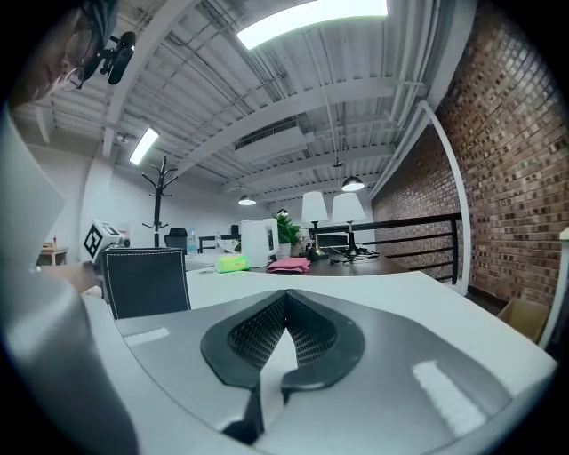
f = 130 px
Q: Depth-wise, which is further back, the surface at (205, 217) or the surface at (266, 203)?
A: surface at (266, 203)
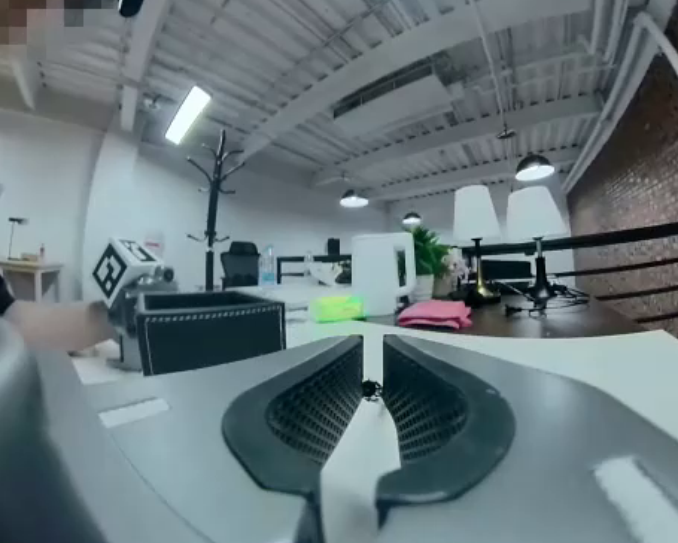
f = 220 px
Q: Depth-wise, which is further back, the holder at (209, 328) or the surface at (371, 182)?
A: surface at (371, 182)
